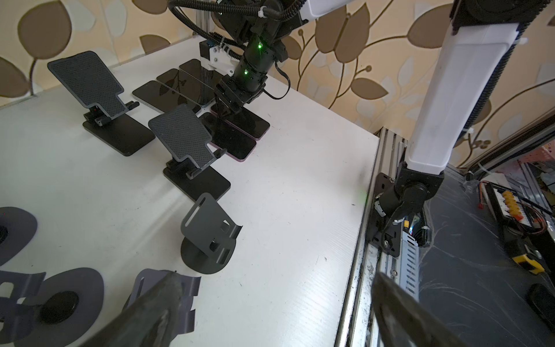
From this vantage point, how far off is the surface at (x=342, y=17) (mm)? 531 mm
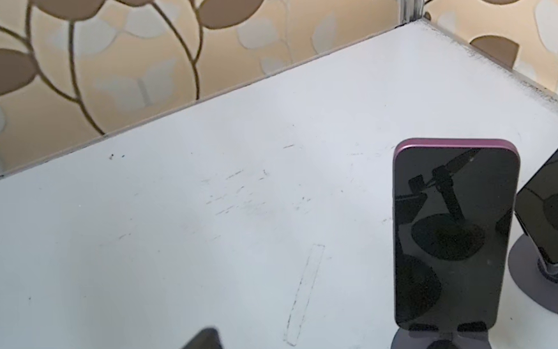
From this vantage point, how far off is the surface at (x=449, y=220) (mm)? 248 mm
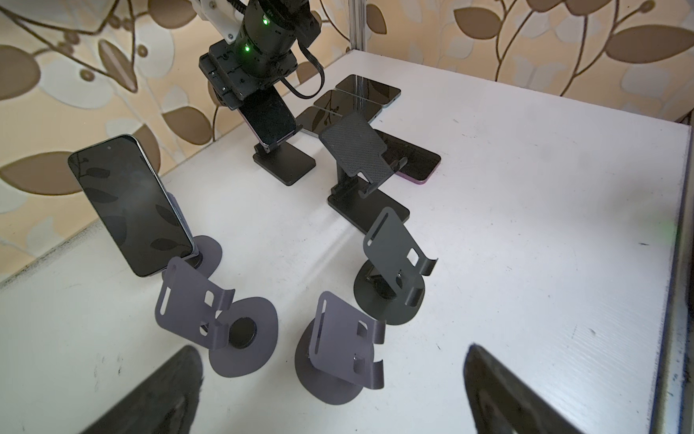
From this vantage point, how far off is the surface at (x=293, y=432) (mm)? 256 mm
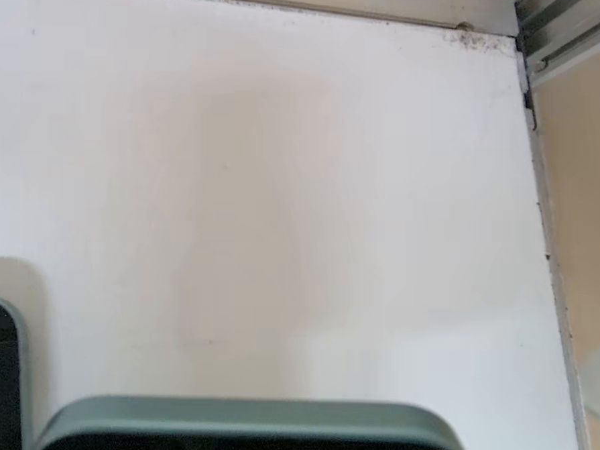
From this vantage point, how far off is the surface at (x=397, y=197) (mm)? 188 mm
